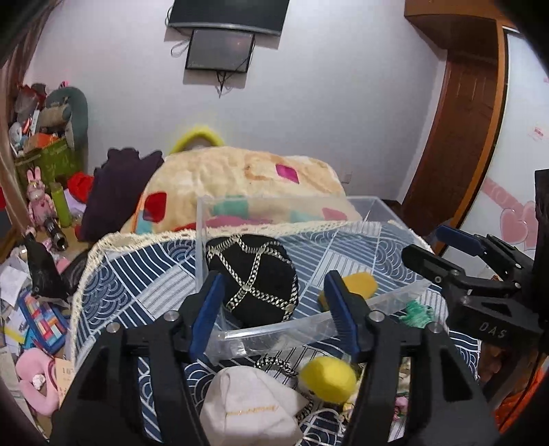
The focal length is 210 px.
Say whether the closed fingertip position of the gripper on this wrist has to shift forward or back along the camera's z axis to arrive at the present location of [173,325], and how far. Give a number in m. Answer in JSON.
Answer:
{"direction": "back", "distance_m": 0.065}

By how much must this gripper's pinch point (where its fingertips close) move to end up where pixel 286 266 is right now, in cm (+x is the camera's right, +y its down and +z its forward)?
(1.2, 0.9, 7.3)

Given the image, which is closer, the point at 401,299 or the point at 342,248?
the point at 401,299

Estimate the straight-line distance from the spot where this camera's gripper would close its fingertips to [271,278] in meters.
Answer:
0.070

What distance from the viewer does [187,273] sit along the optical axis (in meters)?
0.232

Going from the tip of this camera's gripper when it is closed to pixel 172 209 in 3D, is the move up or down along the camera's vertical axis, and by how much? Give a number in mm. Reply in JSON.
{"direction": "up", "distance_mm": 67}

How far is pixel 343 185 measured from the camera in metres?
1.854

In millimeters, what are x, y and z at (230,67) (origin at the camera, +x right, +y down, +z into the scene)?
(-269, -935, 1006)

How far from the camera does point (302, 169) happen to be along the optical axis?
0.785 m

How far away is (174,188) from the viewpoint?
1.760ft

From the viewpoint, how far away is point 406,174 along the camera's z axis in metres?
1.974

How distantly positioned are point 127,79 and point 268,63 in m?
0.951

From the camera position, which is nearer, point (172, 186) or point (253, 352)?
point (253, 352)

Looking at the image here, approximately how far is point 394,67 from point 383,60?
0.142 meters

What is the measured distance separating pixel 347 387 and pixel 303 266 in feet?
0.533

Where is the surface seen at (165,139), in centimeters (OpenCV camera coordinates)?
(-74.7, -56.3, 123.1)

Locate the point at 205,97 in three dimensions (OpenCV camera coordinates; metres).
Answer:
(-0.448, -0.808, 1.143)

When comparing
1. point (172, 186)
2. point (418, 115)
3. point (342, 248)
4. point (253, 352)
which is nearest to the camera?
point (253, 352)

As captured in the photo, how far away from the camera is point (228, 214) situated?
0.244 m

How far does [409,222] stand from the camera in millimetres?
1965

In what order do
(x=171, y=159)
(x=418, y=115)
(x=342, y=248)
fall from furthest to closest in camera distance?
(x=418, y=115) → (x=171, y=159) → (x=342, y=248)

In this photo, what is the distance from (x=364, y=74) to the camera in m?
1.244

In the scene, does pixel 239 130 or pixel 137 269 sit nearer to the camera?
pixel 137 269

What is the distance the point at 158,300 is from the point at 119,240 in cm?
12.4

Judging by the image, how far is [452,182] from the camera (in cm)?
141.3

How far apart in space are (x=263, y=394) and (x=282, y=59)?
61.01 inches

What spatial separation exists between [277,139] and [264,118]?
0.192 m
